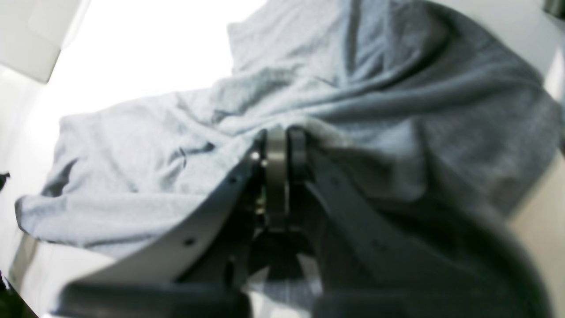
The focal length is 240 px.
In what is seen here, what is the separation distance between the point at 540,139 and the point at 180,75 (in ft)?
1.200

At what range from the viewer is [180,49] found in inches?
13.70

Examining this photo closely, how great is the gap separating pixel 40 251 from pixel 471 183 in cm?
56.8

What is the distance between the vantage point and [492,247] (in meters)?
0.135

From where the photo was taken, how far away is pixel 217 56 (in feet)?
1.017

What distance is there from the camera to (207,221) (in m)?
0.067

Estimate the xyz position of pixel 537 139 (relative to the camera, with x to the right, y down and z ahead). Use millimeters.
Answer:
(154, -12, 144)

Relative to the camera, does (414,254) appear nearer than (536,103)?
Yes

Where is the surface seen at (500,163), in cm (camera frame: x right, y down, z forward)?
(13.3, 0.2, 14.7)

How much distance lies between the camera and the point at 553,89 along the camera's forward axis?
15.2 centimetres

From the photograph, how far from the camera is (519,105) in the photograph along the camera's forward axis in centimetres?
15.1

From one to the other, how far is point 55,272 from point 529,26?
601 millimetres

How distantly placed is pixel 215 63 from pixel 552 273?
13.93 inches

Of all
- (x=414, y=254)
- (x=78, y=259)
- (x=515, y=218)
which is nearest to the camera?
(x=414, y=254)

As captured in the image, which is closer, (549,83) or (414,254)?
(414,254)

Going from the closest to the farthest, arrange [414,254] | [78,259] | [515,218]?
1. [414,254]
2. [515,218]
3. [78,259]

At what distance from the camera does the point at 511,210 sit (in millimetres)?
145

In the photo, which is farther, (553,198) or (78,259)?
(78,259)

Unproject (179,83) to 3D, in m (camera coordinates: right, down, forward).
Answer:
(-0.140, -0.103, 0.328)

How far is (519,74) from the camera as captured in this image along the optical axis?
15.5 cm

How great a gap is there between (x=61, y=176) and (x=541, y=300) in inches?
21.35

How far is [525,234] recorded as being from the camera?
0.146 meters

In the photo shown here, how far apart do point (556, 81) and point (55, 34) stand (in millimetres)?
870
